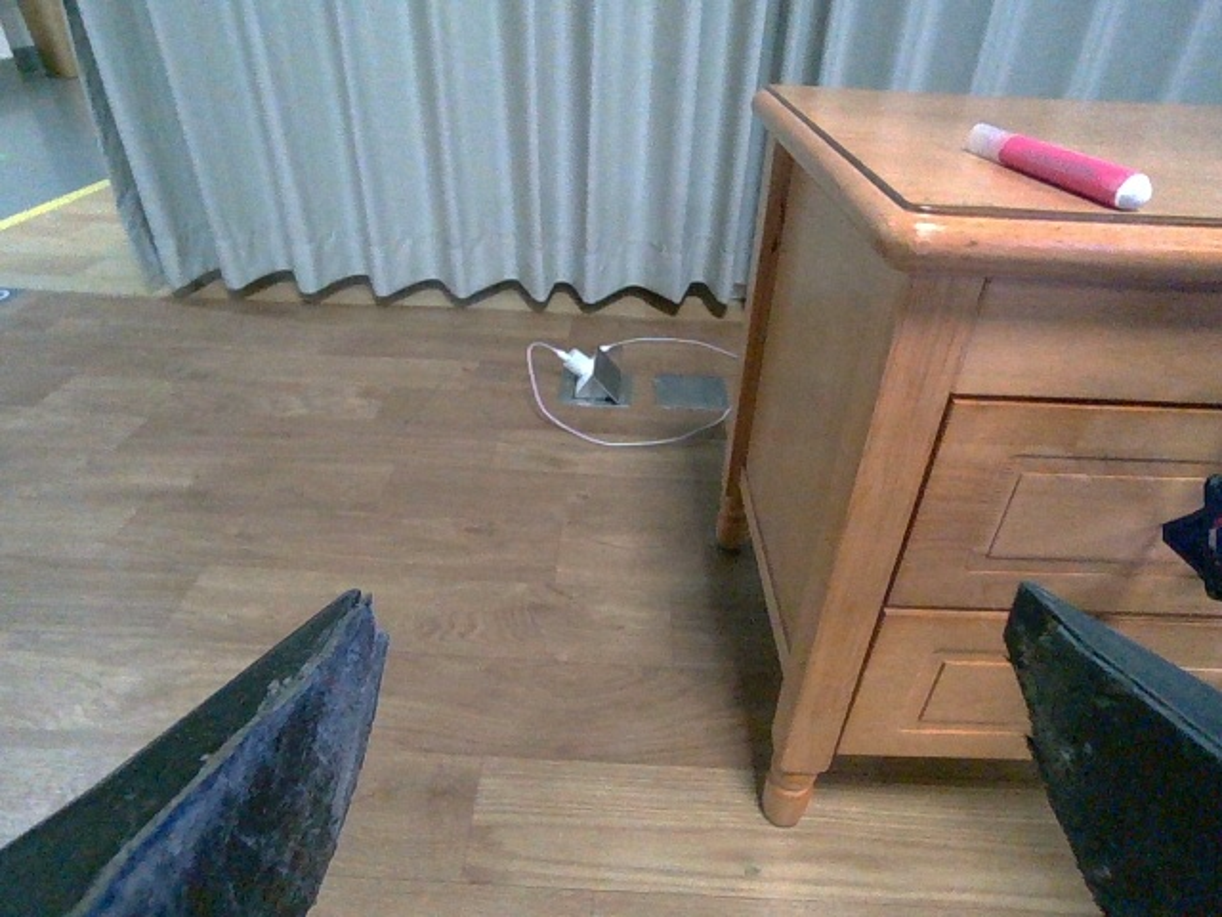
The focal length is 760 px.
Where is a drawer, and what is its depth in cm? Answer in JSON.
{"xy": [1054, 495], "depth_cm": 43.6}
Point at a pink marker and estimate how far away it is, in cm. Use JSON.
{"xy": [1117, 186], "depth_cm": 34.1}
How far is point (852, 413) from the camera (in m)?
0.429
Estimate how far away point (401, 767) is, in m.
0.693
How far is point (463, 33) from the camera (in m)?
1.204
